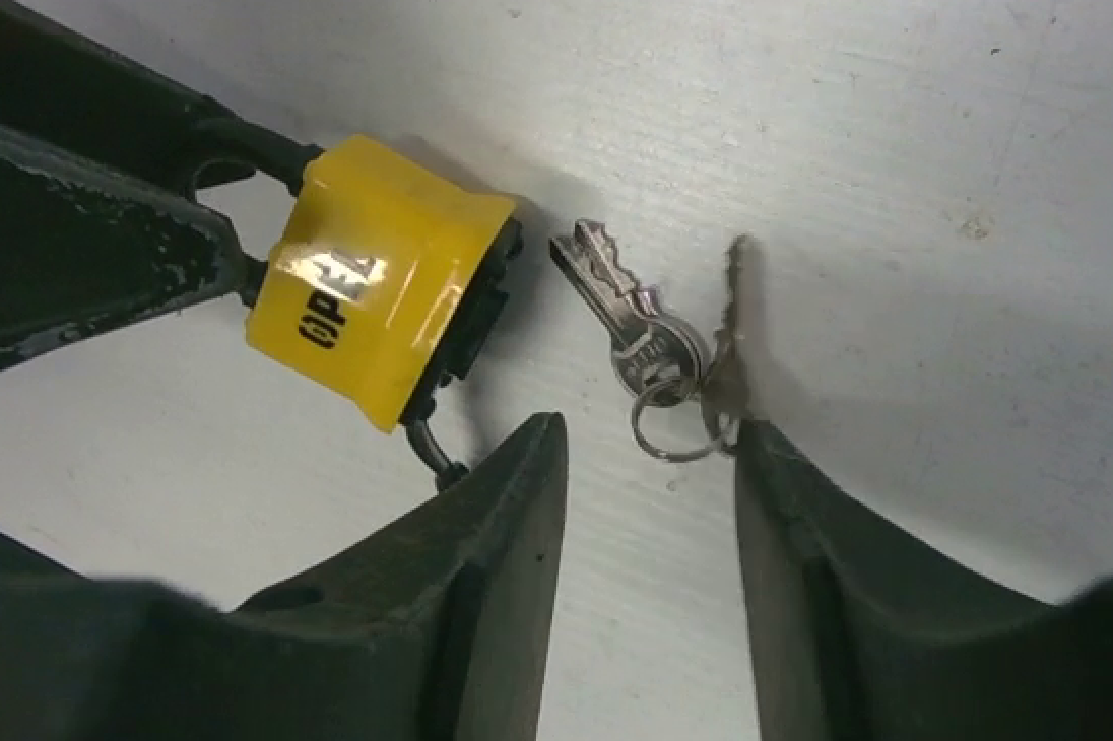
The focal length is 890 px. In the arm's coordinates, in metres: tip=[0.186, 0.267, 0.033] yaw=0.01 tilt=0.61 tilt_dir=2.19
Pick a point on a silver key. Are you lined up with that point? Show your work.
Silver key: pixel (657, 346)
Where the gripper would land if lowered straight down: (700, 373)
Offset right in the picture ≈ -0.009 m
Offset up in the picture ≈ 0.004 m
Picture right, in the arm's axes = (cos(yaw), sin(yaw)) = (cos(0.01), sin(0.01)) = (1.000, 0.010)
Picture up, in the arm's axes = (-sin(yaw), cos(yaw)) = (-0.010, 1.000)
Move = offset right × picture right + offset up × picture up = -0.009 × (1.000, 0.010) + 0.004 × (-0.010, 1.000) = (-0.009, 0.004) m
New position = tip + move = (0.186, 0.267) + (-0.009, 0.004) = (0.177, 0.271) m
Distance to move = √((-0.009)² + 0.004²) = 0.010 m
Lined up (within 0.02 m)? 0.010 < 0.02, so yes
